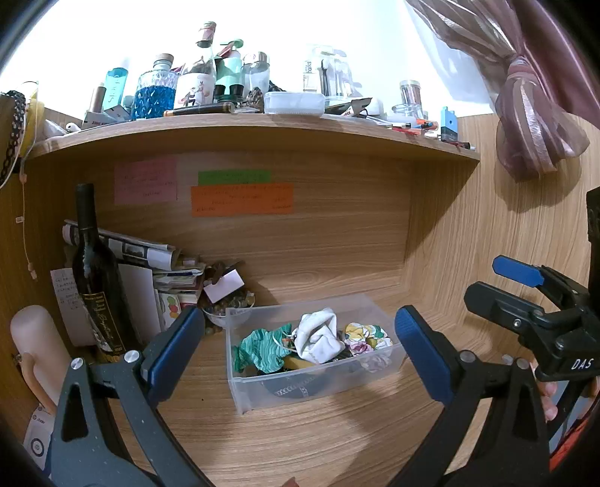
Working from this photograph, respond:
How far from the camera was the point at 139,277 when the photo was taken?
0.29 meters

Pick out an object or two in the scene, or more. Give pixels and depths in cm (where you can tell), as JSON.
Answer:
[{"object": "white cloth", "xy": [319, 337], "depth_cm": 27.8}, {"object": "dark bottle", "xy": [94, 277]}, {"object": "green scrunchie", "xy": [263, 348], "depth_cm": 27.3}, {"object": "clear bin", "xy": [311, 390]}]

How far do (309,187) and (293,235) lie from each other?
4.17 inches

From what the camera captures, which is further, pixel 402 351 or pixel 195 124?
pixel 402 351

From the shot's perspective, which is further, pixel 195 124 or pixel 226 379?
pixel 226 379

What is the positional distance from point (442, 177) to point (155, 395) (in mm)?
562

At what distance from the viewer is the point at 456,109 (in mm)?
381

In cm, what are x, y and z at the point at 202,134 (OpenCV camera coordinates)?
(-11.4, -12.8, 23.4)

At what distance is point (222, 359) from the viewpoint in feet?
1.08

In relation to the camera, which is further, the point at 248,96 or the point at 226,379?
the point at 226,379

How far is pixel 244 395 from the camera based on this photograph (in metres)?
0.22

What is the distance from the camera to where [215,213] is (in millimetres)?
428

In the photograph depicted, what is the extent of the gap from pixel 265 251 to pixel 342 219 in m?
0.18

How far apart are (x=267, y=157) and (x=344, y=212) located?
20.7 centimetres

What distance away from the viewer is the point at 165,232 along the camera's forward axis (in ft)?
1.33

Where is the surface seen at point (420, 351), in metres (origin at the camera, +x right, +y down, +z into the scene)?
(0.050, 0.045, 0.078)

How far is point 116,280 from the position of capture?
0.743 ft

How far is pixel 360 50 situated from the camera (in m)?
0.43
